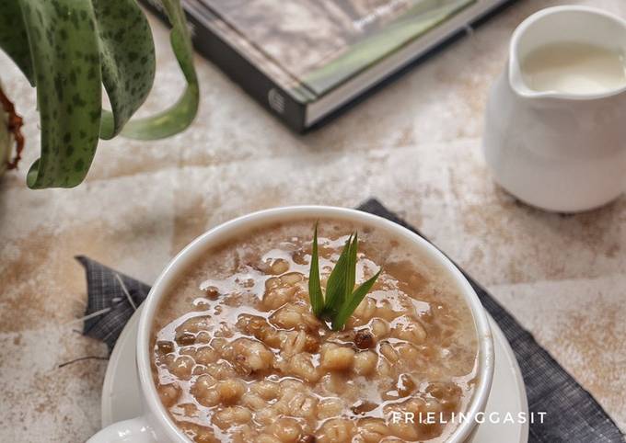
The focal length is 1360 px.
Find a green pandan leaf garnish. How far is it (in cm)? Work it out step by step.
Pixel: (337, 285)
Endpoints: (333, 329), (351, 234)
Size in pixels = √((351 - 333)² + (329 - 234)²) = 97 px
True size ≈ 3.2 cm
Distance from the camera = focal length × true size / size in pixels = 1360 × 3.2 / 97 = 44.9 cm
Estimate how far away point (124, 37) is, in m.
0.484
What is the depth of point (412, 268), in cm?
47.4
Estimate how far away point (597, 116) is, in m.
0.549
